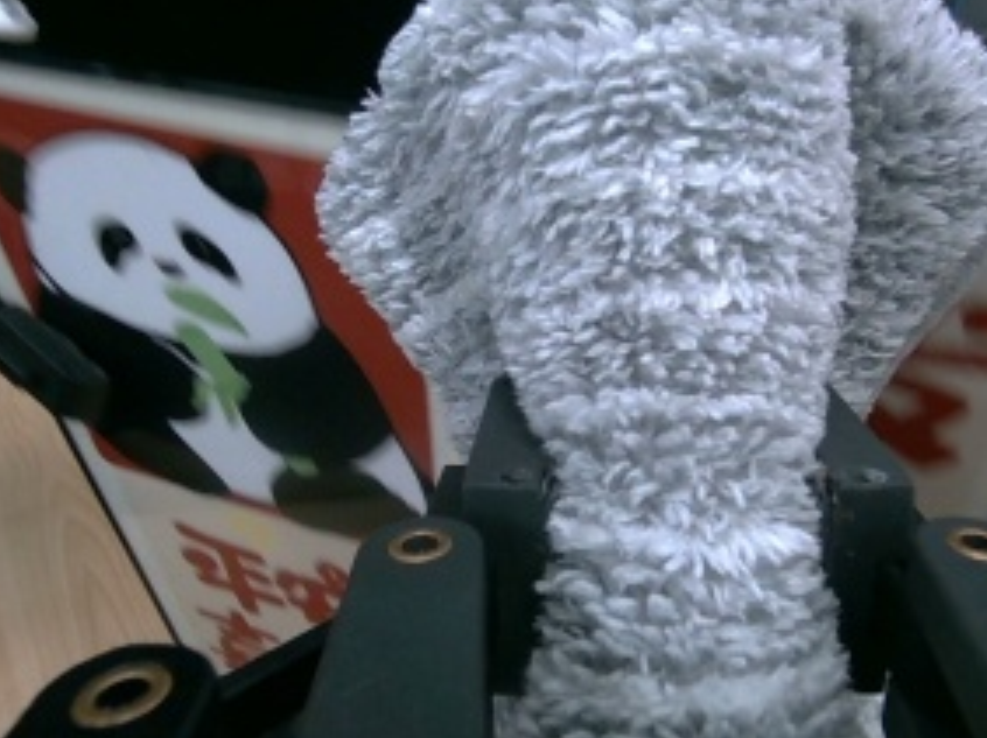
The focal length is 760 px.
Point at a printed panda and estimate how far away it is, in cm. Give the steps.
Position in the image: (246, 414)
Endpoints: (89, 135), (292, 515)
Size in the image = sqrt((292 - 89)**2 + (515 - 135)**2) = 431 px
Real size ~ 13.3 cm
Depth = focal length * real size / size in the image = 760 * 13.3 / 431 = 23.5 cm
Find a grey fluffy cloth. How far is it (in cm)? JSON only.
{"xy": [684, 166], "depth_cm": 7.9}
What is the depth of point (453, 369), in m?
0.112
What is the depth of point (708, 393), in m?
0.080
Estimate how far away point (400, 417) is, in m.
0.223
